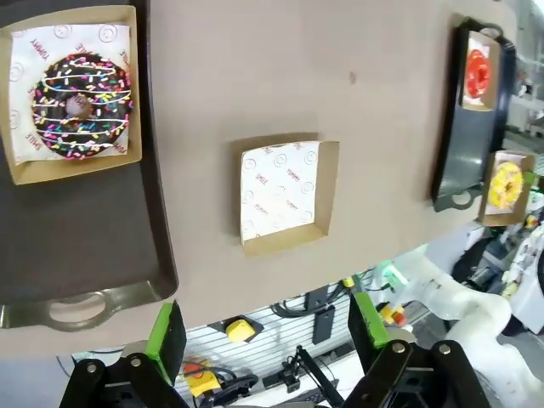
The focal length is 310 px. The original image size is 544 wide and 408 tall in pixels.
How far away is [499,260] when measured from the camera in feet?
6.680

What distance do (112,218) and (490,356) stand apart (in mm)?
808

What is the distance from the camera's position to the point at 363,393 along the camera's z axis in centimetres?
7.2

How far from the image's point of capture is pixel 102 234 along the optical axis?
0.311 m

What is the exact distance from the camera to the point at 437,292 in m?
0.759

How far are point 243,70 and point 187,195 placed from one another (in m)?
0.151

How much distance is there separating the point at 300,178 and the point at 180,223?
0.538 ft

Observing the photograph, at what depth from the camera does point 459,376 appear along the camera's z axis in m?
0.071

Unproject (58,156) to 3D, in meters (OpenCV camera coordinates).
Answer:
(-0.204, -0.049, 0.242)

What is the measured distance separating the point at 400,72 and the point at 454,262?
2.039 m

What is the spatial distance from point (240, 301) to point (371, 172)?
283 mm

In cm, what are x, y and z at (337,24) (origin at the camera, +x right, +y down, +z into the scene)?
(8.1, -22.4, 32.3)

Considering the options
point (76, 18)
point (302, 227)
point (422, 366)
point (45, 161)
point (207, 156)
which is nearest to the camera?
point (422, 366)

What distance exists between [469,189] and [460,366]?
701 mm

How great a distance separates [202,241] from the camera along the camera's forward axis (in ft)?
1.243

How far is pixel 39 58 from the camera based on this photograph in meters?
0.198

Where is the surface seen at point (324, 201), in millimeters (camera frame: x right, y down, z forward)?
(73, -9, 422)

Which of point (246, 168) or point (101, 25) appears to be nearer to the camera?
point (101, 25)

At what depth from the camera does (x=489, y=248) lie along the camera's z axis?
216.0 centimetres

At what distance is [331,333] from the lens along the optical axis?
0.911m

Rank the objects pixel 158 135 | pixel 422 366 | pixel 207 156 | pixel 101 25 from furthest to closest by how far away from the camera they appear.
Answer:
pixel 207 156
pixel 158 135
pixel 101 25
pixel 422 366

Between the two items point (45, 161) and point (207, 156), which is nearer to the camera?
point (45, 161)

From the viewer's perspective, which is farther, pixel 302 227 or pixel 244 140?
pixel 302 227
